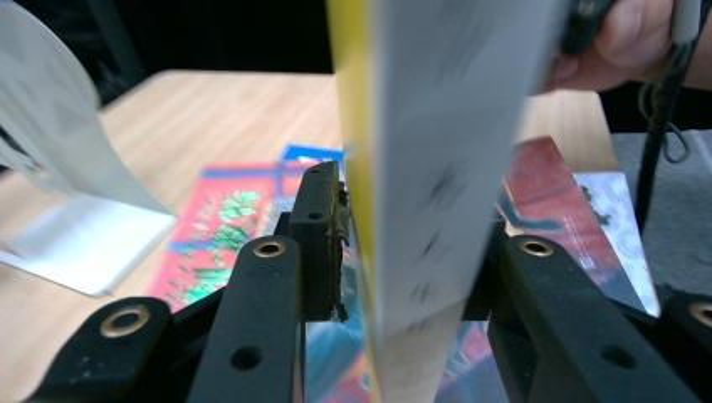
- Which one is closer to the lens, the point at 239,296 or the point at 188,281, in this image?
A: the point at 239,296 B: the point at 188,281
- A
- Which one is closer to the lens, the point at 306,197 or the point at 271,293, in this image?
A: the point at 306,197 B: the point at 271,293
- B
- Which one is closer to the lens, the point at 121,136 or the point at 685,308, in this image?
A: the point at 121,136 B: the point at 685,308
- B
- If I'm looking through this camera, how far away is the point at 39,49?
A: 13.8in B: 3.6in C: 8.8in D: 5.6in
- C
